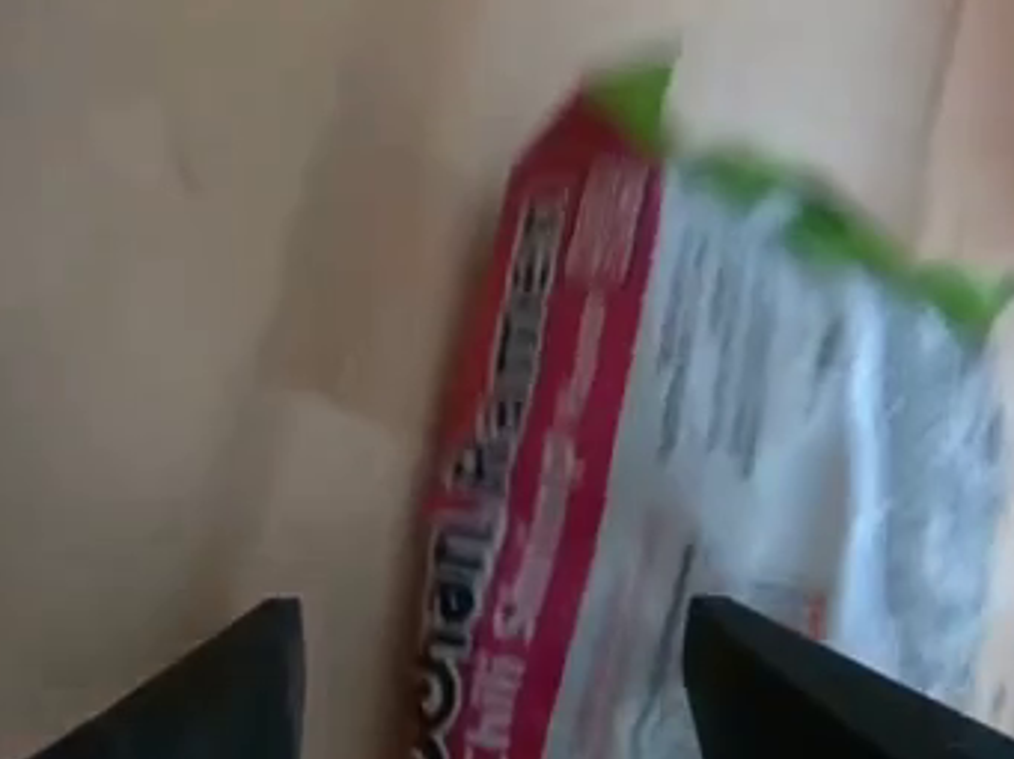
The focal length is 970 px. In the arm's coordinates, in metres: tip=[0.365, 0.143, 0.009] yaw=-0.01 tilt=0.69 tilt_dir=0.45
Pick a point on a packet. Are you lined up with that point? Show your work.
Packet: at (724, 427)
Where the gripper would land, going straight down: (510, 630)
Error right in the image: about 0.023 m
Error up in the image: about 0.022 m
Image right, in the arm's axes = (cos(yaw), sin(yaw)) = (cos(-0.01), sin(-0.01)) = (1.000, -0.010)
Image up, in the arm's axes = (-sin(yaw), cos(yaw)) = (0.010, 1.000)
Move = error right * image right + error up * image up = 0.023 * (1.000, -0.010) + 0.022 * (0.010, 1.000) = (0.023, 0.022) m
Target = tip + move = (0.365, 0.143) + (0.023, 0.022) = (0.388, 0.165) m
Distance to move = sqrt(0.023^2 + 0.022^2) = 0.032 m
Lined up (within 0.02 m)? 0.032 >= 0.02, so no
